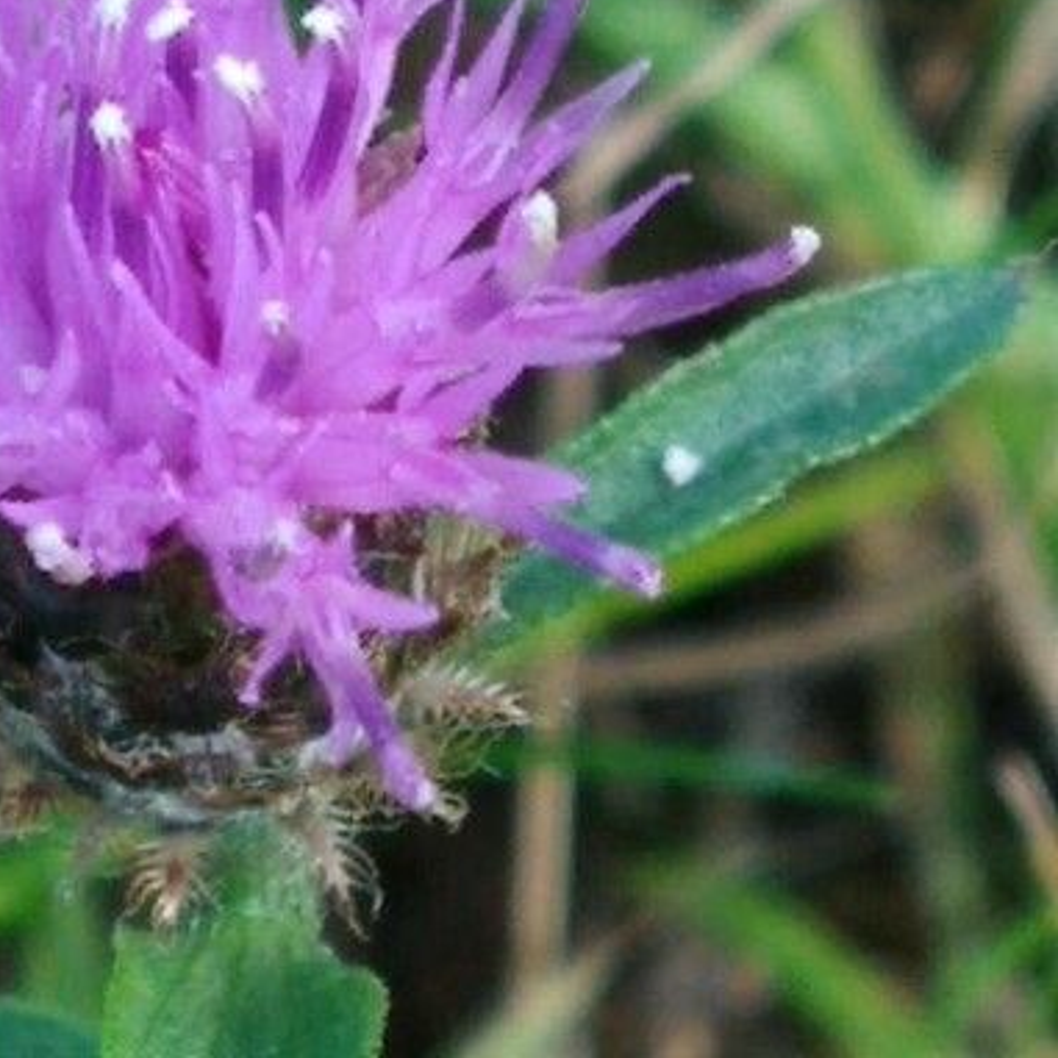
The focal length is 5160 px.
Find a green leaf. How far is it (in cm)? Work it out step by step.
Pixel: (765, 415)
Endpoints: (481, 642), (1020, 276)
Apparent size = sqrt((1020 - 481)**2 + (642 - 276)**2) = 652 px
Real size ~ 1.6 cm
Depth = focal length * real size / apparent size = 5160 * 1.6 / 652 = 12.7 cm
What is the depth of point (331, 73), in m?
0.119
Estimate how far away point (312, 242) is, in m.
0.118
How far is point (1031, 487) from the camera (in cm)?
16.4
